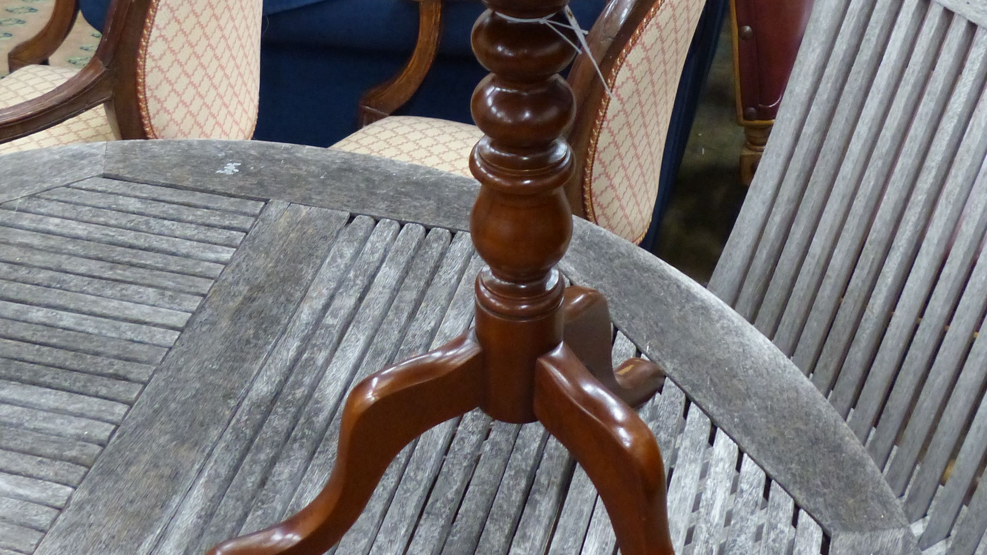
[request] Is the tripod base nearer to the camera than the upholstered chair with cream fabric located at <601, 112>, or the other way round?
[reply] tripod base
